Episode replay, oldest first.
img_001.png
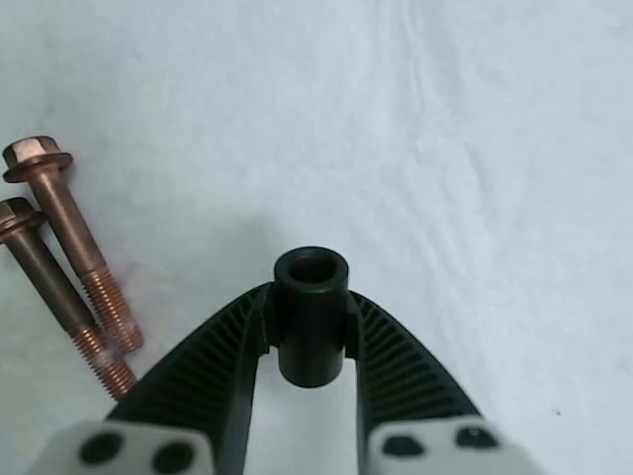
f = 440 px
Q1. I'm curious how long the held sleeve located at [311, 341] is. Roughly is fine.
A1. roughly 42mm

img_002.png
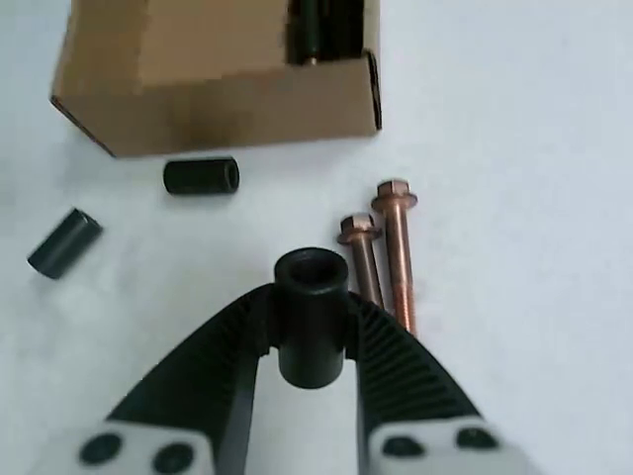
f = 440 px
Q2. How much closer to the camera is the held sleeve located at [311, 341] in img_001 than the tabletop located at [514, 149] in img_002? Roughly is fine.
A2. 89mm

